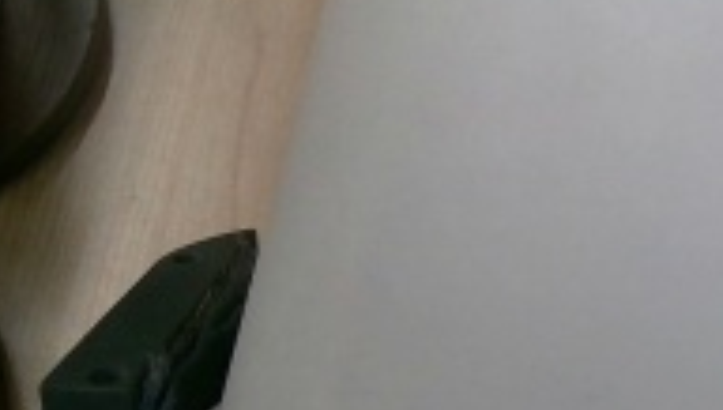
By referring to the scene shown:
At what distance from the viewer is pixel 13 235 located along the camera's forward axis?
20.0 cm

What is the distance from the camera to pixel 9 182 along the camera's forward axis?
8.03 inches

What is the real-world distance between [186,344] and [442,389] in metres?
0.029

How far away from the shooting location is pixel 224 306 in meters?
0.087

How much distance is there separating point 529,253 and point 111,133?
0.171 m

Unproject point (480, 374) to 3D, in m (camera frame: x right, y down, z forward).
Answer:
(0.009, 0.013, 0.059)

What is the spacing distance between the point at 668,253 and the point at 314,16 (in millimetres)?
185

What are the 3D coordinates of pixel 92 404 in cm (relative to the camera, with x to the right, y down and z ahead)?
(-2.2, 1.7, 6.9)

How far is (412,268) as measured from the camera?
0.062 metres

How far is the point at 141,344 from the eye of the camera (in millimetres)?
76

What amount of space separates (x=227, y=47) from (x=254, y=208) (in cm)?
4.5

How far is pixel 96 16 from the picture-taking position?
21.2cm

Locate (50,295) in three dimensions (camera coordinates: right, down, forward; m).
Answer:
(-0.071, 0.021, 0.196)

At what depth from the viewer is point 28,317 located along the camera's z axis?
0.194 meters

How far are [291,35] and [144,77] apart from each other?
0.039m

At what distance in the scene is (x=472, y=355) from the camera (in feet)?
0.195

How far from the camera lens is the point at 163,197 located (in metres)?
0.207
